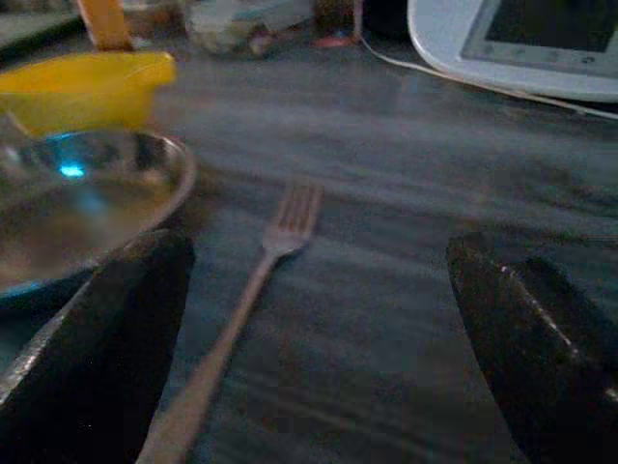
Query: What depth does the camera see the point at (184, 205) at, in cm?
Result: 22.1 cm.
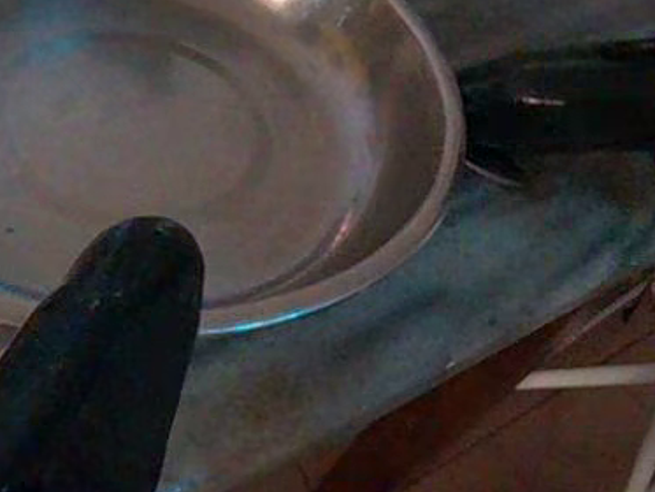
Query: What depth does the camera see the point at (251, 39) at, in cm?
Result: 21.9 cm.
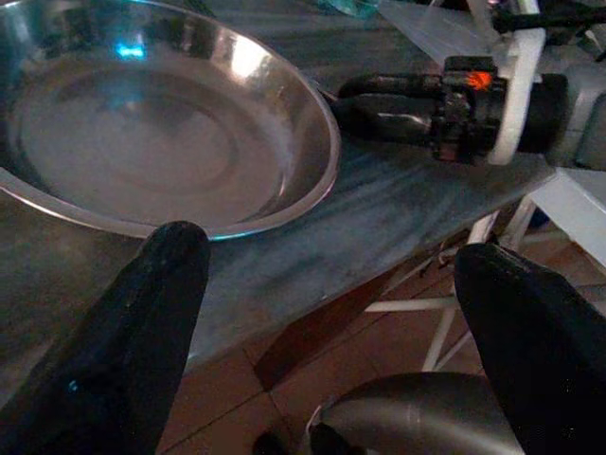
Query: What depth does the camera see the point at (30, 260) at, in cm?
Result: 13.2 cm.
